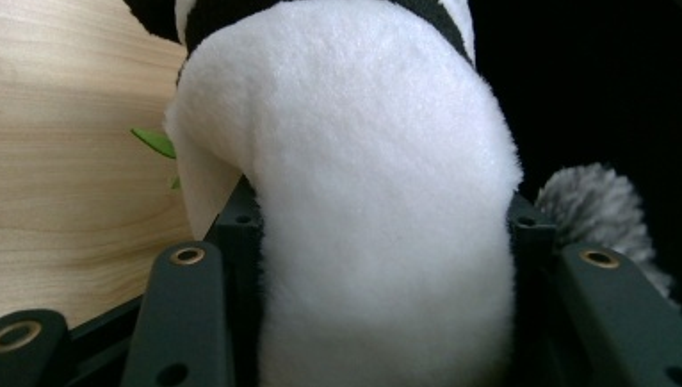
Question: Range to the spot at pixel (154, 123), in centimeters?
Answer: About 24.2 cm.

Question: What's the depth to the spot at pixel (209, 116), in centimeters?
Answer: About 8.7 cm.

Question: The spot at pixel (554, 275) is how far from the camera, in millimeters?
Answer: About 76 mm.

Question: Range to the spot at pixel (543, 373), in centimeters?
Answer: About 7.5 cm.

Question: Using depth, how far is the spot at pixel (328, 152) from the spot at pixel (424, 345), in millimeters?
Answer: About 41 mm.

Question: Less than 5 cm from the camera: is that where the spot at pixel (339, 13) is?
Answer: No.

